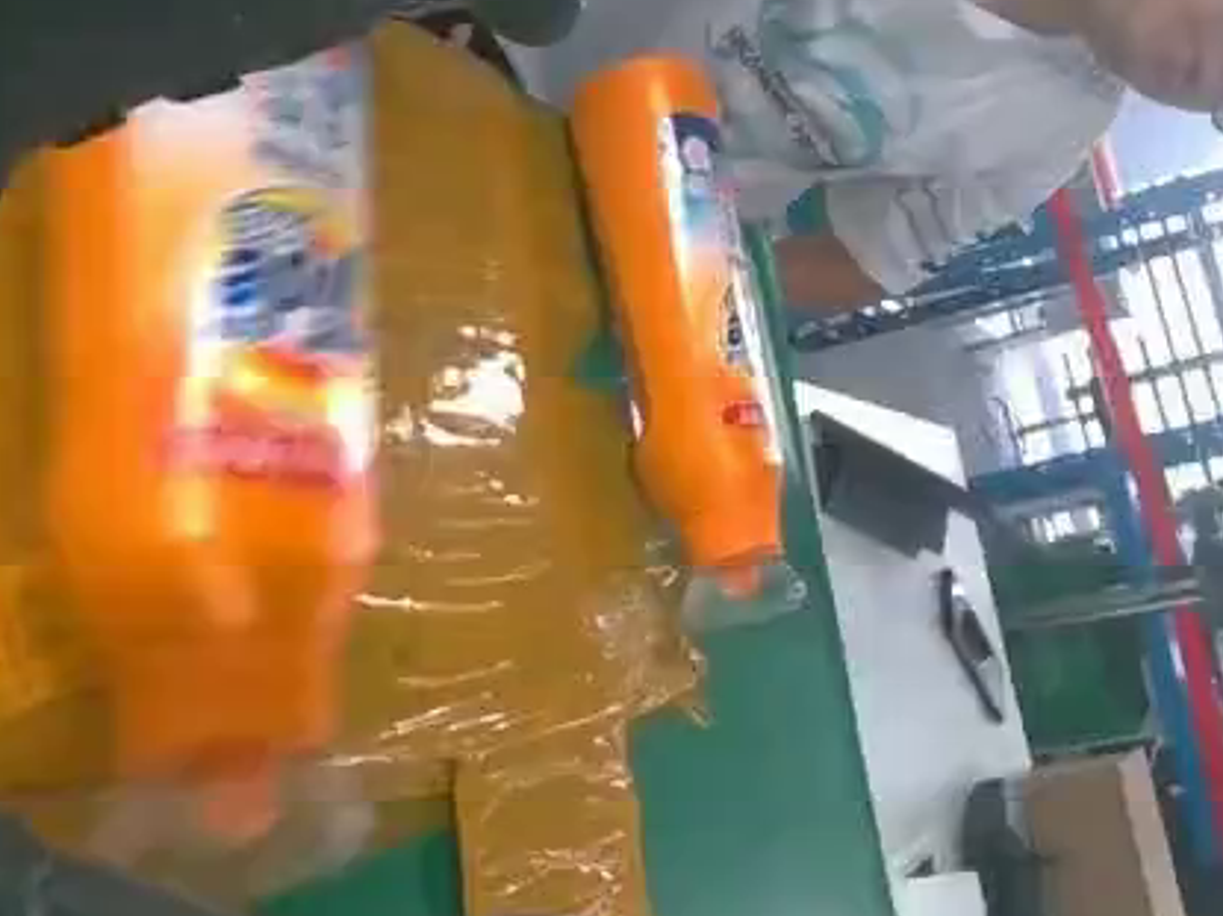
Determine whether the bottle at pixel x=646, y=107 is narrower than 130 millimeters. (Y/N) Y
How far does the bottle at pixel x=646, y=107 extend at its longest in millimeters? 276
